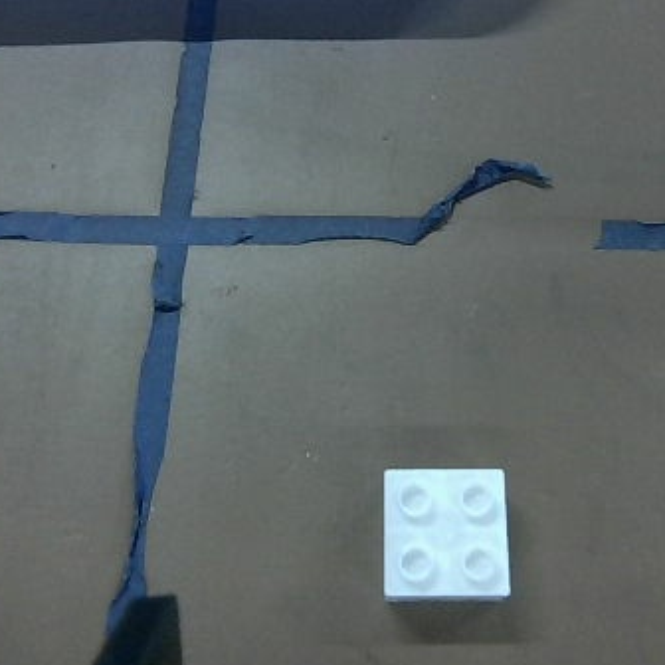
Question: Estimate how much forward motion is left before the fingertips draw even with the block.
Answer: 3.0 in

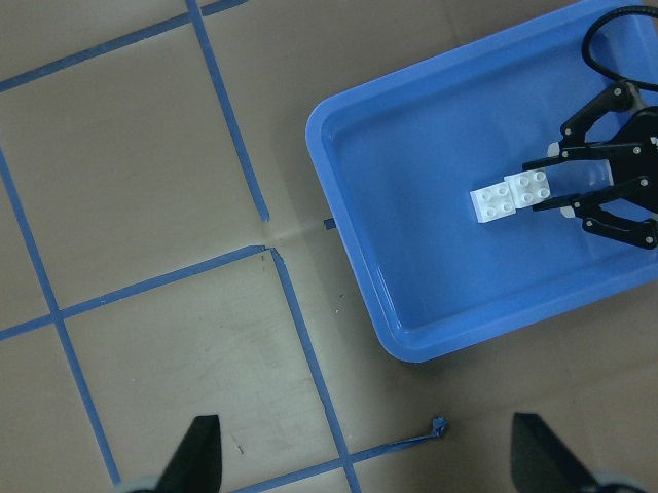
Question: Estimate how much forward motion is left before the fingertips draw even with the block @ (x=491, y=200).
Answer: 12.1 in

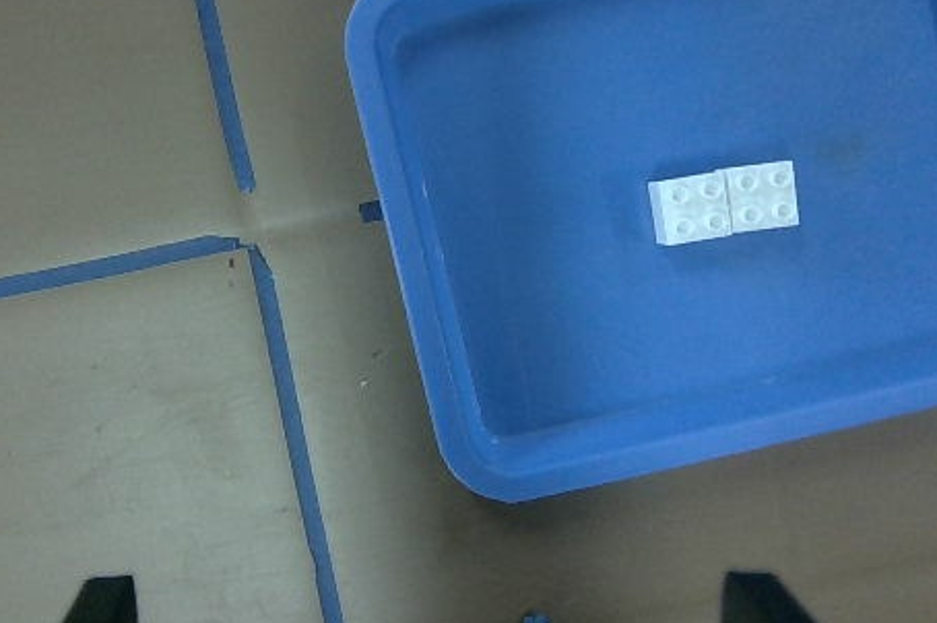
Question: Estimate how much forward motion is left before the fingertips draw even with the block @ (x=688, y=205).
Answer: 12.6 in

